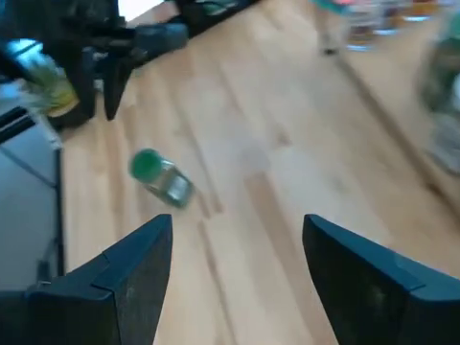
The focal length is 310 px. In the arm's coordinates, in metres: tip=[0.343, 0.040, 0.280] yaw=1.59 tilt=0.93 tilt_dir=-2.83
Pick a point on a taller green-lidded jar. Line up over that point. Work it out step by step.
Taller green-lidded jar: at (153, 171)
Where the gripper would land: (315, 311)
Error right in the image: about -0.159 m
Error up in the image: about 0.157 m
Image right, in the arm's axes = (cos(yaw), sin(yaw)) = (cos(1.59), sin(1.59)) = (-0.019, 1.000)
Image up, in the arm's axes = (-sin(yaw), cos(yaw)) = (-1.000, -0.019)
Move = error right * image right + error up * image up = -0.159 * (-0.019, 1.000) + 0.157 * (-1.000, -0.019) = (-0.154, -0.162) m
Target = tip + move = (0.343, 0.040) + (-0.154, -0.162) = (0.189, -0.122) m
Distance to move = sqrt((-0.154)^2 + (-0.162)^2) = 0.224 m
Lined up before the move (within 0.02 m)? 0.224 >= 0.02, so no
